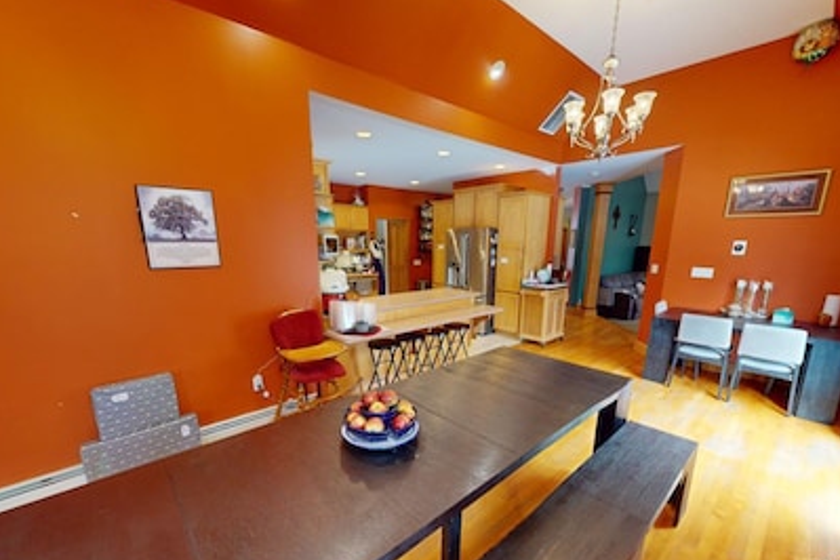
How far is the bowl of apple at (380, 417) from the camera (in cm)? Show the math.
Opposite edges: (340, 428), (419, 428)
Actual size ≈ 28.0 cm
Size in pixels = 419 − 340 = 79 px
Focal length ≈ 370 px
Depth = focal length × actual size / size in pixels = 370 × 28.0 / 79 = 131.1 cm
